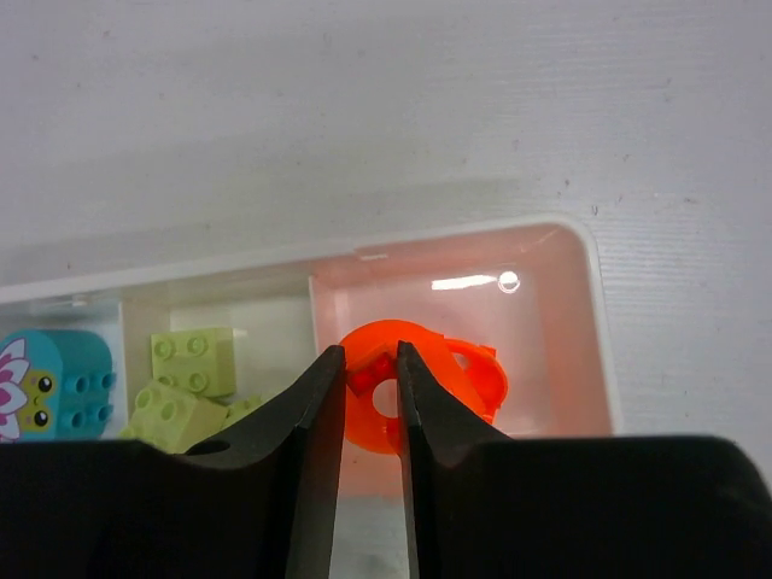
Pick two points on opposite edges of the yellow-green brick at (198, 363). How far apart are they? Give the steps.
Actual size ≈ 3.7 cm
Edges: (152, 366), (235, 361)
Apparent size = √((235 - 152)² + (366 - 361)²) = 83 px
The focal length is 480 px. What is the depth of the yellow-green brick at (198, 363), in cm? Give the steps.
Distance = focal length · actual size / apparent size = 480 · 3.7 / 83 = 21.4 cm
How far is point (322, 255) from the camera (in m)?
0.18
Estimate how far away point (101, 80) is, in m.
0.26
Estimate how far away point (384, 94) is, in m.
0.24
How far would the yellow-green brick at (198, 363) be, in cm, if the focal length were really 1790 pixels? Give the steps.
Distance = focal length · actual size / apparent size = 1790 · 3.7 / 83 = 79.8 cm
